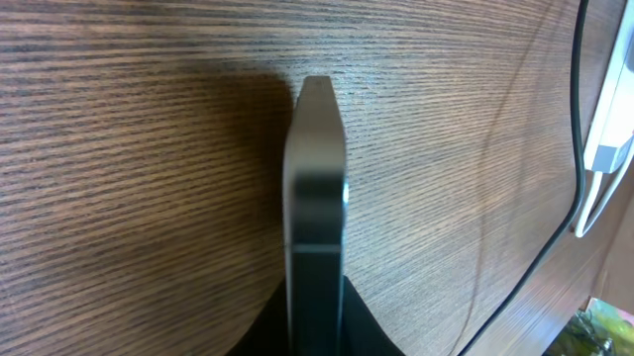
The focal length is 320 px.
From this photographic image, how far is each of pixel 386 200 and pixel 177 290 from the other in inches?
3.80

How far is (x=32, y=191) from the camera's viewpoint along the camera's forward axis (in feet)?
0.240

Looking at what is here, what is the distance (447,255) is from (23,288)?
0.207 meters

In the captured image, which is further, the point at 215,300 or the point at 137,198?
the point at 215,300

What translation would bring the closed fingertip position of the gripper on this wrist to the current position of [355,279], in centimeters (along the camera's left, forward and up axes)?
(-1.9, 6.1, -1.5)

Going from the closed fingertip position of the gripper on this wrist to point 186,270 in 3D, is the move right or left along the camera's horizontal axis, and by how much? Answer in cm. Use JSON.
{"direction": "left", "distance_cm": 4.1}

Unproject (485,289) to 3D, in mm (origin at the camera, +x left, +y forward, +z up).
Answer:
(-146, 276, -96)

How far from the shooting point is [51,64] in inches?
2.70

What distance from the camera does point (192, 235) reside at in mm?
99

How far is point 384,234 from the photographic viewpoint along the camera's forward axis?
0.160 meters

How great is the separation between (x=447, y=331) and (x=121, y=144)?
0.262 metres

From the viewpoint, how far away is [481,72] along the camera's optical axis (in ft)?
0.559

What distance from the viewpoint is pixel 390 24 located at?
0.402 feet

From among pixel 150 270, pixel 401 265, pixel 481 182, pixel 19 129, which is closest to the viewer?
pixel 19 129

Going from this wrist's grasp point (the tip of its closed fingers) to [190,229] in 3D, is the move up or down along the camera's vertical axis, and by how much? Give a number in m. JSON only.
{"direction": "up", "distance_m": 0.018}

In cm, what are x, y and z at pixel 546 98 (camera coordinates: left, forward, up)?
(-16.7, 23.1, 5.9)

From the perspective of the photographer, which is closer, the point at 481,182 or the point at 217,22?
the point at 217,22

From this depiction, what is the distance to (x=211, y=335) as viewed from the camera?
115 mm

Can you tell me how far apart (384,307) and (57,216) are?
0.521 ft

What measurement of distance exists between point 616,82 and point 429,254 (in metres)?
0.255

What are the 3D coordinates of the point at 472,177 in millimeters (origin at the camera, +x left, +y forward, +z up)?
(-96, 198, 1)

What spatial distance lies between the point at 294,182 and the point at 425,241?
0.159 m

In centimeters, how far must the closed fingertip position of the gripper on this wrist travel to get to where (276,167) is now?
4.3

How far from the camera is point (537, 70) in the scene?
0.209m

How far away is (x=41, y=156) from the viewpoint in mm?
72

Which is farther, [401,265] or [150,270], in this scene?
[401,265]

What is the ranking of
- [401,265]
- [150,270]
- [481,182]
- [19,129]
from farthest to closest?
[481,182]
[401,265]
[150,270]
[19,129]
